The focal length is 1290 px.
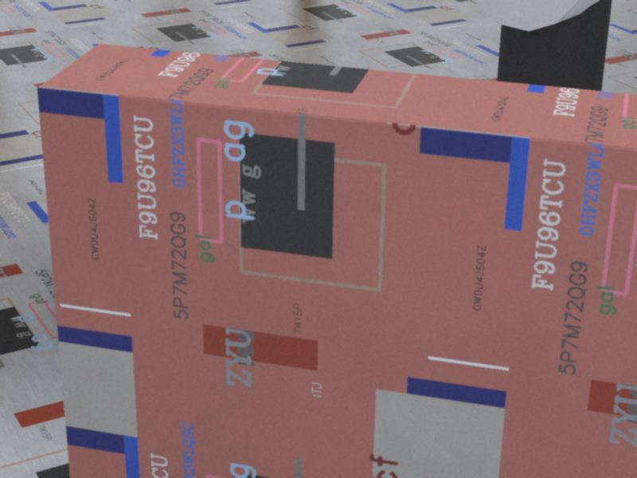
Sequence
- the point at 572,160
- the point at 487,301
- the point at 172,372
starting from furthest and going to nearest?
the point at 172,372
the point at 487,301
the point at 572,160

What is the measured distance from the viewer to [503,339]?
0.477 meters

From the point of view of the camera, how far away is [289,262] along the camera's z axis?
486mm

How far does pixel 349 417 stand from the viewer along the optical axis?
0.509 metres

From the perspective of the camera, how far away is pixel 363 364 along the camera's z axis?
497 millimetres

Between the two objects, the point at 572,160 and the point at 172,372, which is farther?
the point at 172,372

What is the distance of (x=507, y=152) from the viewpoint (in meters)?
0.446

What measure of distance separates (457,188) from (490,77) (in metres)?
0.702

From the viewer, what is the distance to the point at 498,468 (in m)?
0.502

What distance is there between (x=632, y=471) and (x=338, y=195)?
0.504ft

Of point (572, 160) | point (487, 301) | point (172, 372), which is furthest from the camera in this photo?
point (172, 372)

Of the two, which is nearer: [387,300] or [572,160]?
[572,160]

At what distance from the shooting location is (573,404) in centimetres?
48.1

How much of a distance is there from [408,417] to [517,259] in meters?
0.083

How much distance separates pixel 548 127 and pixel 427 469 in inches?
5.84

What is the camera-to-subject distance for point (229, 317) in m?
0.503

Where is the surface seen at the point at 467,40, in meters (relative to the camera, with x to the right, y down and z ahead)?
(0.144, -0.191, 1.240)

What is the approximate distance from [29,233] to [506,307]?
1.479ft

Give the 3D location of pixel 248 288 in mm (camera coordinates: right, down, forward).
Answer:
(-27, 19, 496)

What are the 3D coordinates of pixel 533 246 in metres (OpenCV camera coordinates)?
(0.077, 0.003, 0.458)

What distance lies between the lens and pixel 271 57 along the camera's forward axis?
1.181 metres

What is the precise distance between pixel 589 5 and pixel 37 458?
0.479 metres
